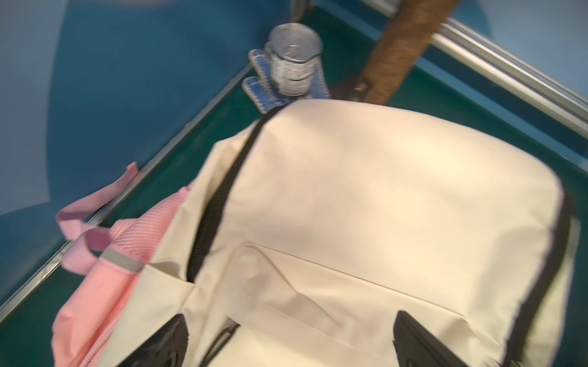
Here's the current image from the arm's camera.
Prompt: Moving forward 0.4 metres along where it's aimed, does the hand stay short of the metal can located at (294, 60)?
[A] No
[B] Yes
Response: A

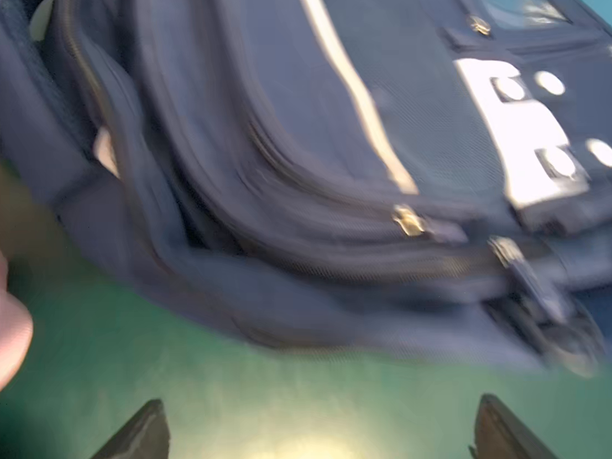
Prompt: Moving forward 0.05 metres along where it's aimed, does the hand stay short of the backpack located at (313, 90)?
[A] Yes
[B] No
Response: A

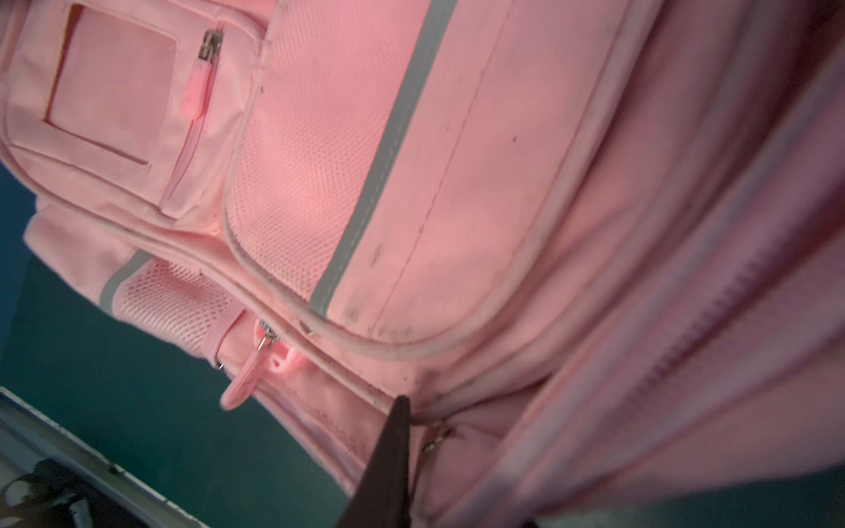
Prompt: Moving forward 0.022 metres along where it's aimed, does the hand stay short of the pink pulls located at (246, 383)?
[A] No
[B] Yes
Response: B

